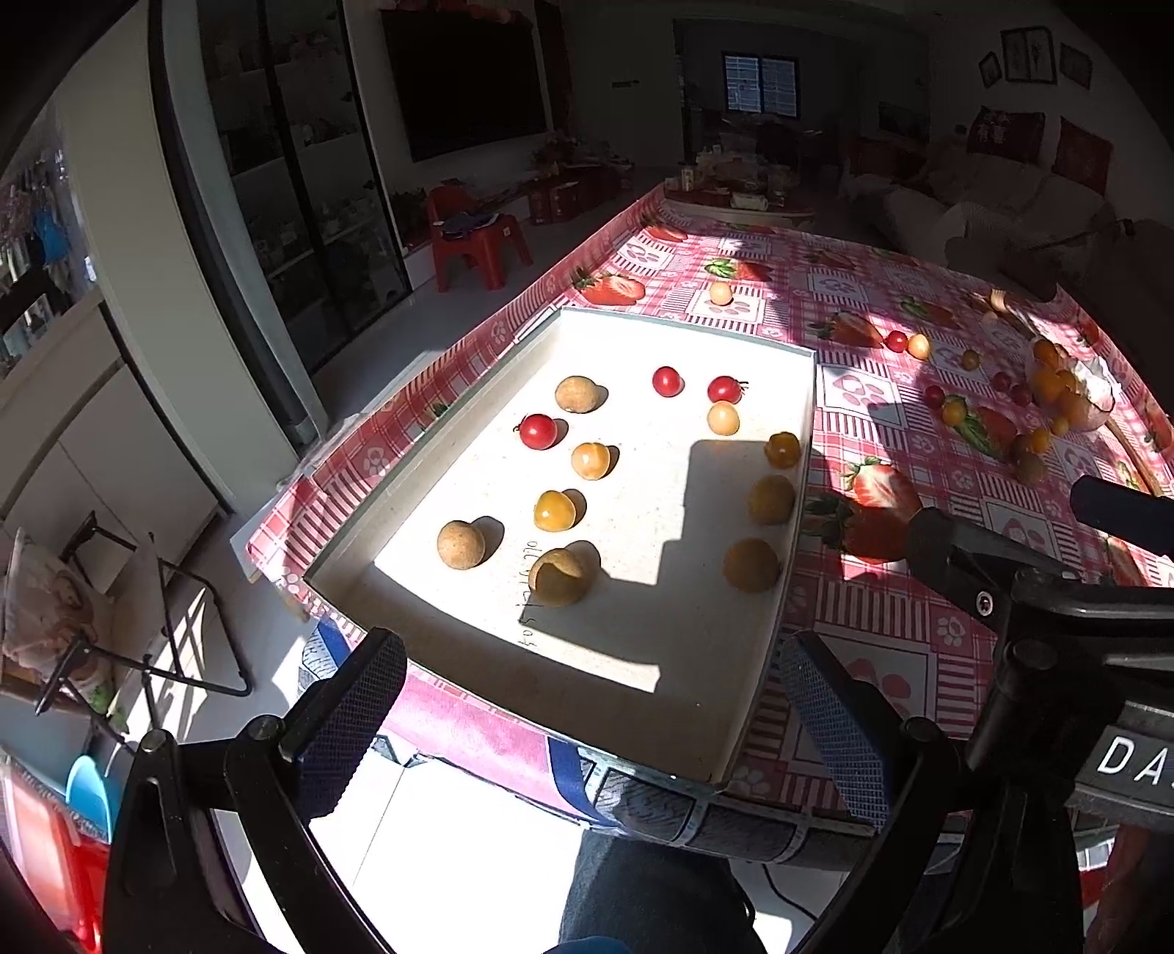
the brown round fruit located at (458, 541) how wide
Roughly 2.4 cm.
I want to know how far the white tray is from the camera.
Roughly 18.1 cm.
Can you estimate how far the brown round fruit located at (458, 541) is from the white tray located at (650, 671)?
Roughly 10.6 cm.
